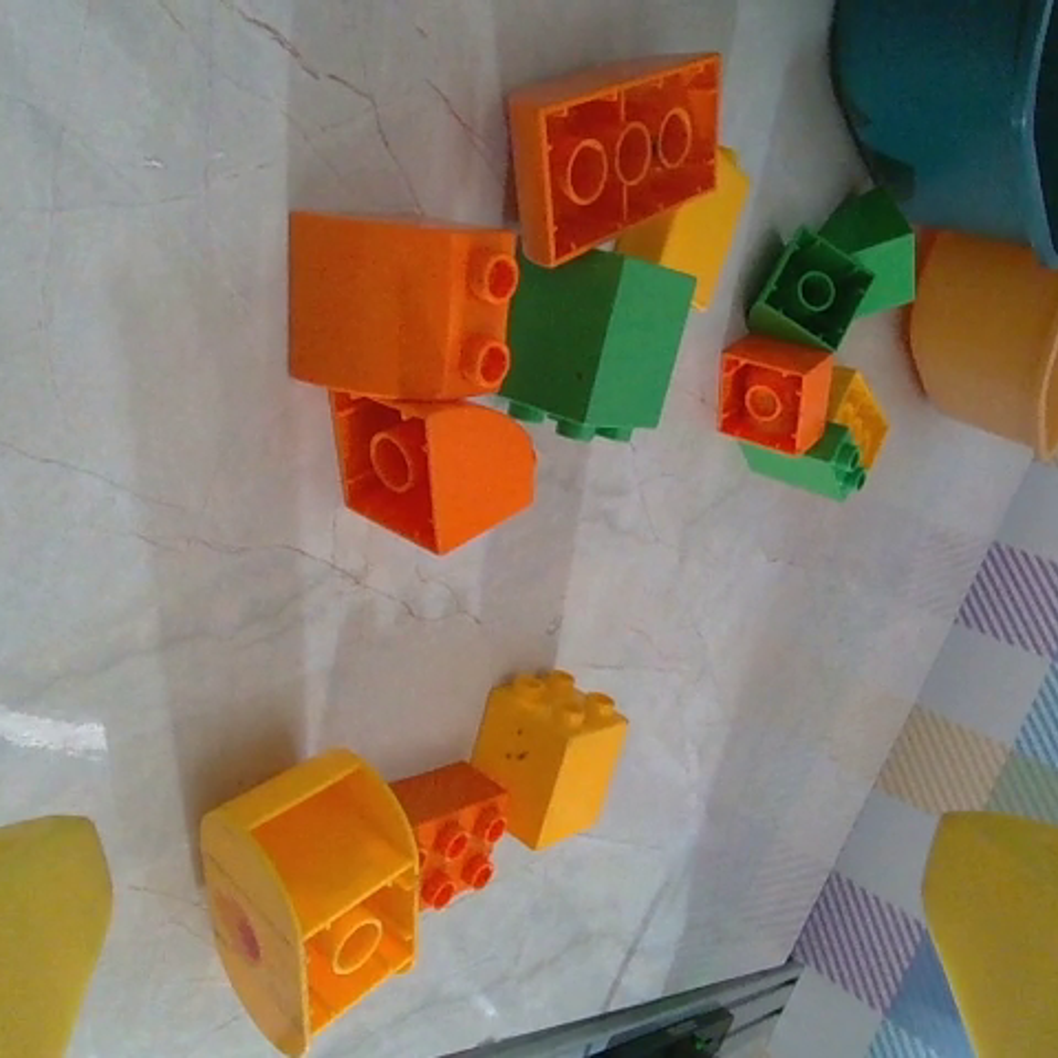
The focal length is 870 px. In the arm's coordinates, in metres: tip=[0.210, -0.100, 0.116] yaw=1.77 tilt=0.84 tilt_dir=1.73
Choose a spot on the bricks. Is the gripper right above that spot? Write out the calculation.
Bricks: at (395, 303)
Going straight down, the gripper lands at: (81, 555)
Offset right in the picture ~ 0.056 m
Offset up in the picture ~ 0.038 m
Picture right, in the arm's axes = (cos(yaw), sin(yaw)) = (cos(1.77), sin(1.77)) = (-0.198, 0.980)
Picture up, in the arm's axes = (-sin(yaw), cos(yaw)) = (-0.980, -0.198)
Move = offset right * picture right + offset up * picture up = 0.056 * (-0.198, 0.980) + 0.038 * (-0.980, -0.198) = (-0.048, 0.047) m
Goal = tip + move = (0.210, -0.100) + (-0.048, 0.047) = (0.162, -0.053) m
Distance to move = sqrt((-0.048)**2 + 0.047**2) = 0.067 m
Lined up (within 0.02 m)? 0.067 >= 0.02, so no
